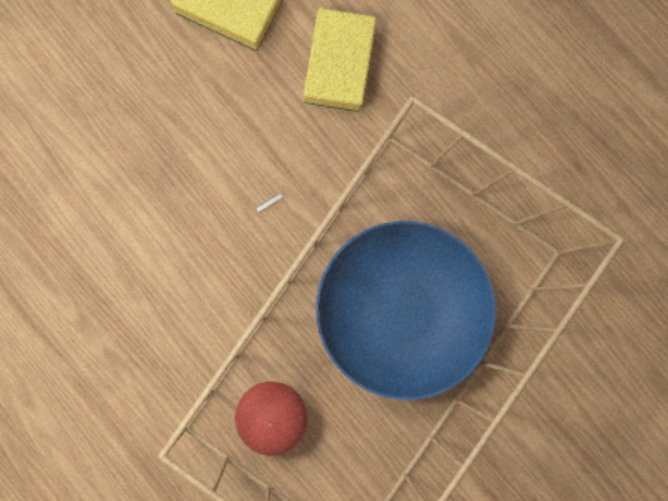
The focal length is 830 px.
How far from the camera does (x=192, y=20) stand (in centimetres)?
92.7

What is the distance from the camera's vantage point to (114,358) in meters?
0.902

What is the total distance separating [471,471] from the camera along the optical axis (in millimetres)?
915

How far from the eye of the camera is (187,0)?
89.8 centimetres

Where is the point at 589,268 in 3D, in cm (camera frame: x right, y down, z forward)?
(27.9, 2.0, 93.7)

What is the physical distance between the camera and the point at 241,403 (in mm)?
857

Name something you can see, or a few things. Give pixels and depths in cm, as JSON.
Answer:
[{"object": "sponge", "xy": [227, 0], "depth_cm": 90.0}, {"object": "bowl", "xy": [405, 310], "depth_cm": 91.9}]

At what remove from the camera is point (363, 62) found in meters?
0.904

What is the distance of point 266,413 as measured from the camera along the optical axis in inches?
33.00

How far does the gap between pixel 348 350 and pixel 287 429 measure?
4.45 inches

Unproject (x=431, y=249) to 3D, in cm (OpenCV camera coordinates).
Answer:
(10.4, -0.1, 90.9)

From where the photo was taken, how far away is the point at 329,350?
0.867m
